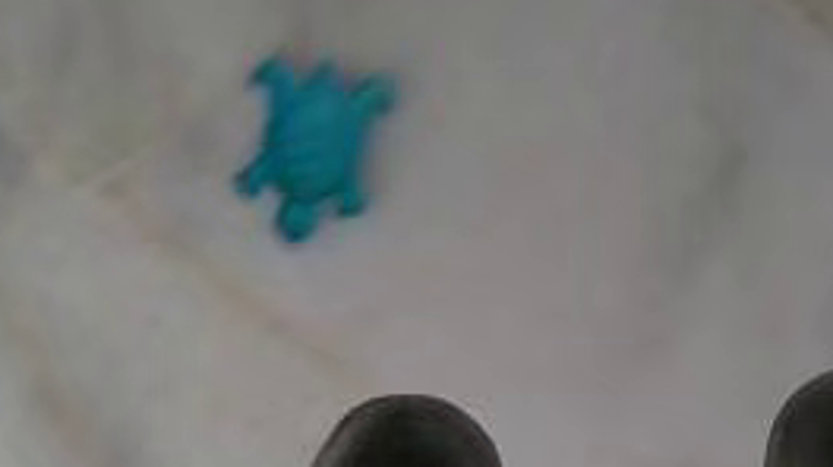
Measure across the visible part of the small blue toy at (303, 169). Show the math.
Real size: about 9.0 cm
Edge pixels: (286, 237), (329, 66)
Apparent size = sqrt((329 - 286)^2 + (237 - 66)^2) = 176 px
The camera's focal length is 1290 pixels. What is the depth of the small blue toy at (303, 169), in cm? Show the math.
Depth = focal length * real size / apparent size = 1290 * 9.0 / 176 = 66.0 cm
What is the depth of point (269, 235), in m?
0.663
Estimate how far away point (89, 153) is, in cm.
66.7
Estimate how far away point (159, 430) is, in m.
0.657
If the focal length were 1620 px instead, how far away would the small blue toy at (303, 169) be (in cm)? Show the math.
Depth = focal length * real size / apparent size = 1620 * 9.0 / 176 = 82.8 cm
